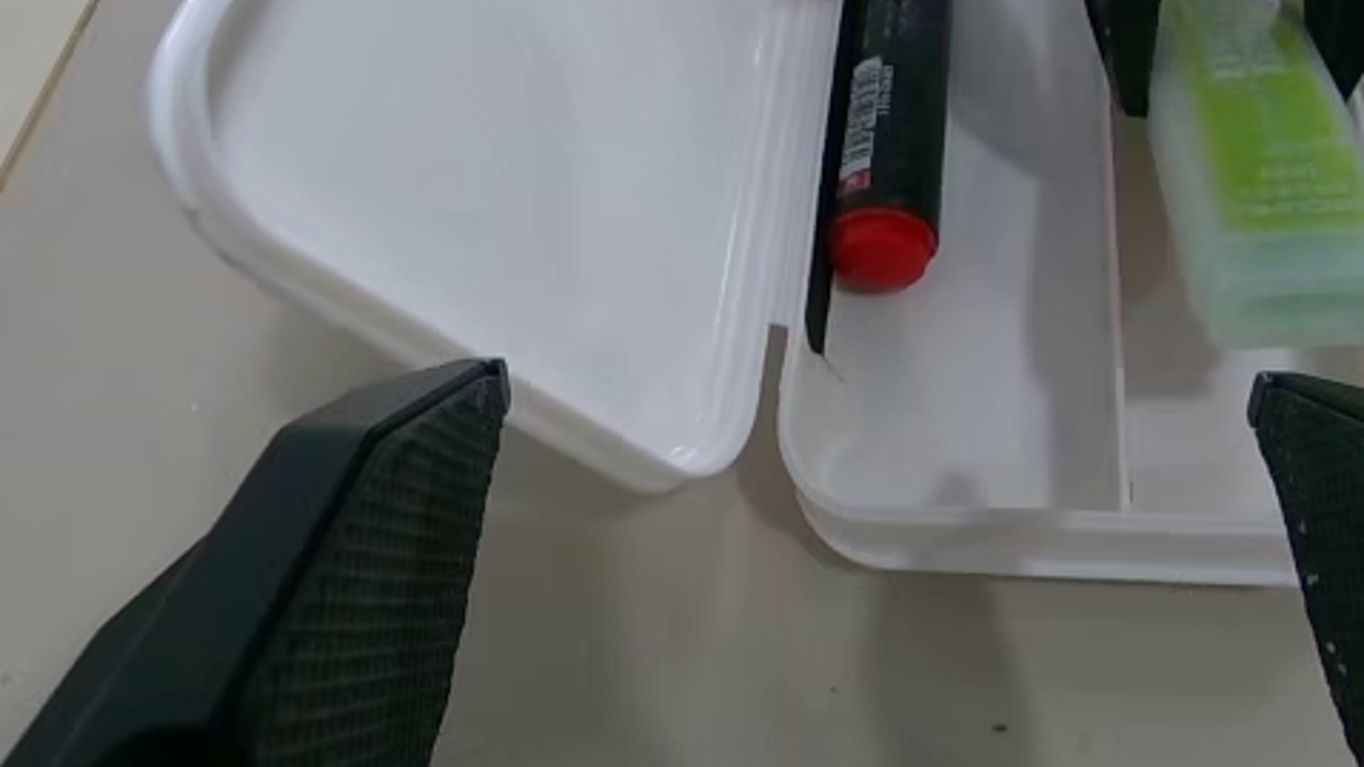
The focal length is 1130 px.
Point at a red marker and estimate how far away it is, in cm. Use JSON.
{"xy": [888, 41], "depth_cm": 20.2}
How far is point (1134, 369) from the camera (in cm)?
17.3
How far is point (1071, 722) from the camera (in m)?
0.153
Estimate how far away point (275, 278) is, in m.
0.114
